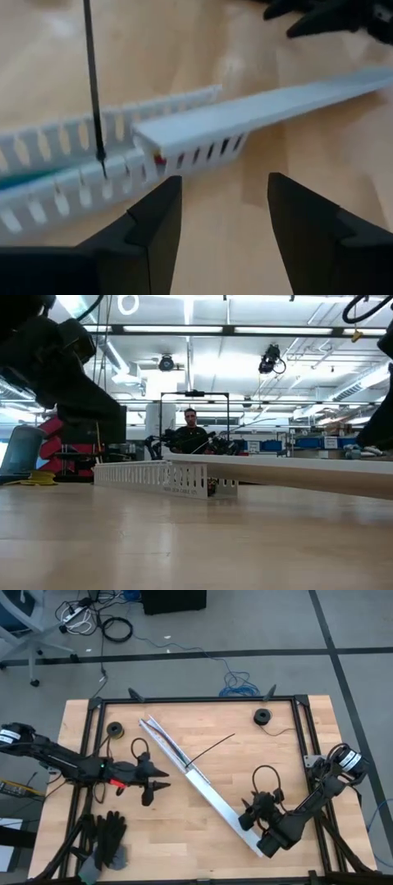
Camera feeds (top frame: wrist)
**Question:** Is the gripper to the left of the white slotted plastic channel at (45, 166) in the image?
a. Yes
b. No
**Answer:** b

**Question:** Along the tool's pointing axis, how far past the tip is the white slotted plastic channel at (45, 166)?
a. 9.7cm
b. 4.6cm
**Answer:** a

